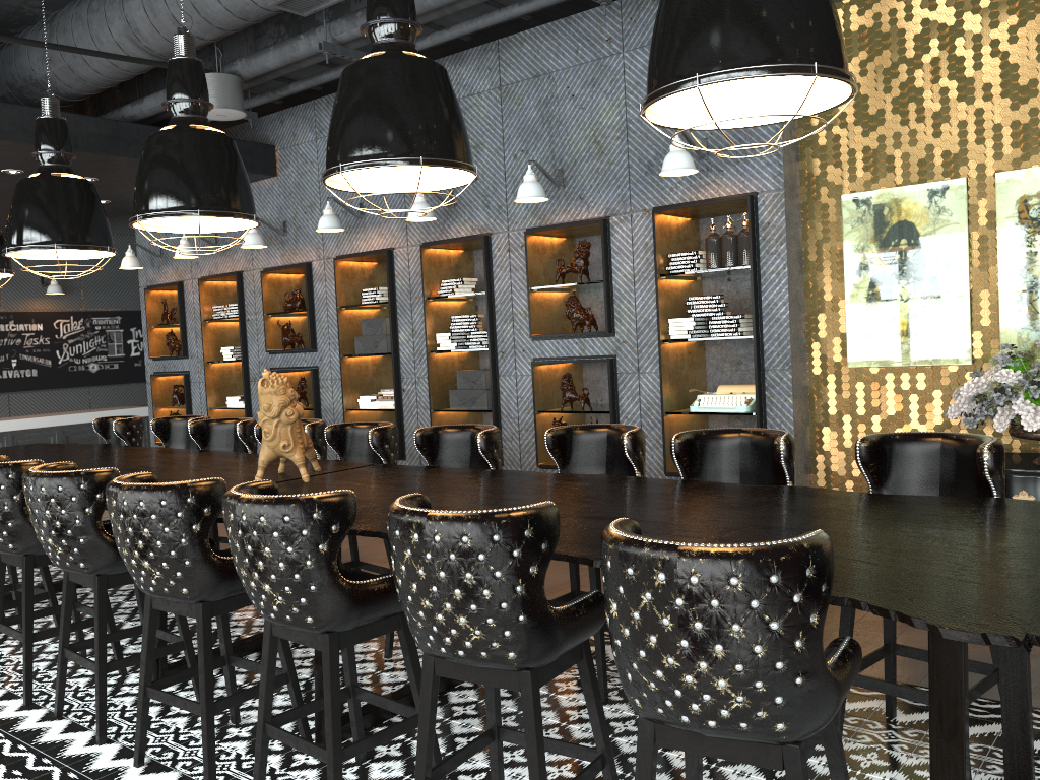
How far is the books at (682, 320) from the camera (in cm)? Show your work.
Edges: (667, 321), (694, 320)
Real size ≈ 18.2 cm
Size in the image = √((694 - 667)² + (321 - 320)²) = 27 px
Focal length ≈ 900 px
Depth = focal length · real size / size in the image = 900 · 18.2 / 27 = 606.7 cm
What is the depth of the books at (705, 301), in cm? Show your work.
Edges: (685, 301), (724, 300)
Real size ≈ 26.4 cm
Size in the image = √((724 - 685)² + (301 - 300)²) = 39 px
Depth = focal length · real size / size in the image = 900 · 26.4 / 39 = 609.2 cm
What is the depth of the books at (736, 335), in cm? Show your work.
Edges: (710, 335), (752, 333)
Real size ≈ 27.8 cm
Size in the image = √((752 - 710)² + (335 - 333)²) = 42 px
Depth = focal length · real size / size in the image = 900 · 27.8 / 42 = 595.7 cm
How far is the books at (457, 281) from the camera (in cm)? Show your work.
Edges: (442, 282), (478, 280)
Real size ≈ 29.9 cm
Size in the image = √((478 - 442)² + (282 - 280)²) = 36 px
Depth = focal length · real size / size in the image = 900 · 29.9 / 36 = 747.5 cm
